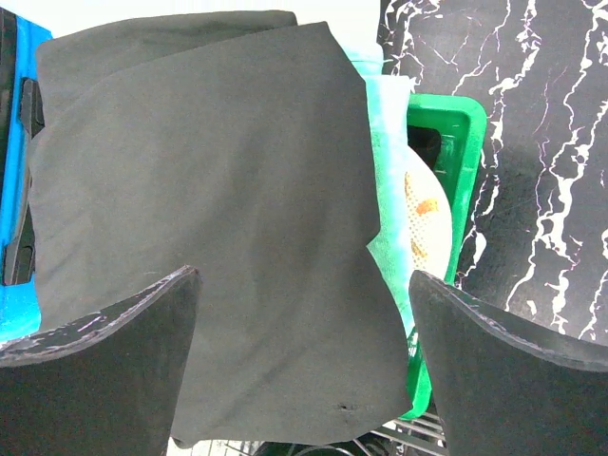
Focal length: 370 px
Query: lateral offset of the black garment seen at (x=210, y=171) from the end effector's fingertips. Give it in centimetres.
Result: left 4.9
